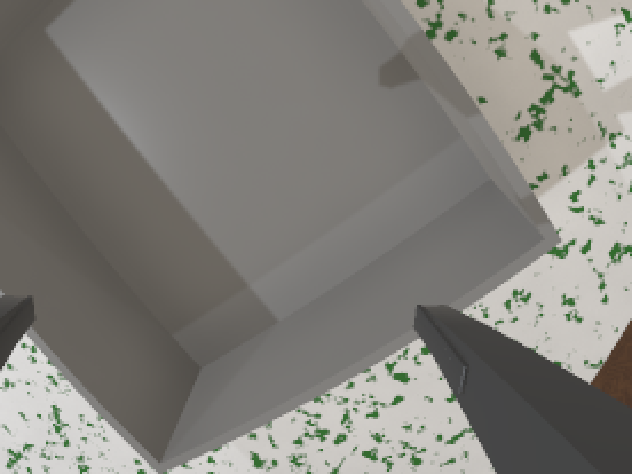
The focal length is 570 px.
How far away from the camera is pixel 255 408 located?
0.22 meters

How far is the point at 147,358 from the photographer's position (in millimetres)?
265

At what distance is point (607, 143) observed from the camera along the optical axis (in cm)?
25.1

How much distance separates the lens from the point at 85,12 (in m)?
0.24

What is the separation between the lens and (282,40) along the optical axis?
238 millimetres

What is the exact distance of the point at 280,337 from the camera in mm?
269

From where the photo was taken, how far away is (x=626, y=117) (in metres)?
0.25

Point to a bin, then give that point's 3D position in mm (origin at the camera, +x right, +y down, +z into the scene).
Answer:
(200, 133), at (-53, -47, 255)

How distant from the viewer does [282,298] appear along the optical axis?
0.28m
